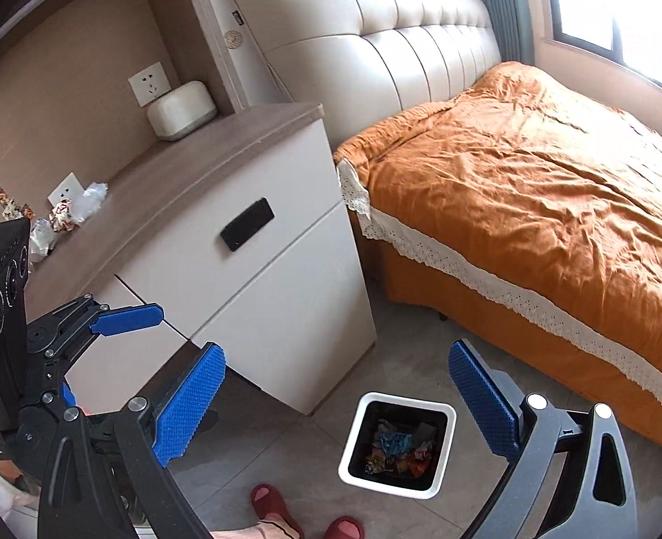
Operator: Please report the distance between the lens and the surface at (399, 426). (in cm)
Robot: 68.2 centimeters
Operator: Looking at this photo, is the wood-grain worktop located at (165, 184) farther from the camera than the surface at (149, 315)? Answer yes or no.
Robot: Yes
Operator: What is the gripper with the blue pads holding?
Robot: Nothing
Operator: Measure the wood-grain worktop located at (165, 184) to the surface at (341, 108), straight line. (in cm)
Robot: 49.7 centimeters
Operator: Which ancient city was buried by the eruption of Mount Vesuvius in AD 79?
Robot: Pompeii
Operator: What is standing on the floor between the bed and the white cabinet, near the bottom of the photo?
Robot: A small trash bin
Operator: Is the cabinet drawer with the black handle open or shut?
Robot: The drawer is shut.
